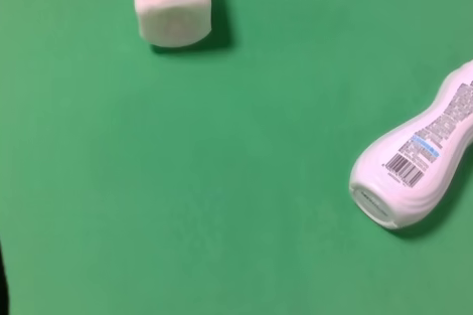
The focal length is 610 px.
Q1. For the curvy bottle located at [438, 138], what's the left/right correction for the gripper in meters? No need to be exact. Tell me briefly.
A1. Something like 0.11 metres right.

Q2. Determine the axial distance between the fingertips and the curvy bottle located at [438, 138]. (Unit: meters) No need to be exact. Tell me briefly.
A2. About 0.21 metres.

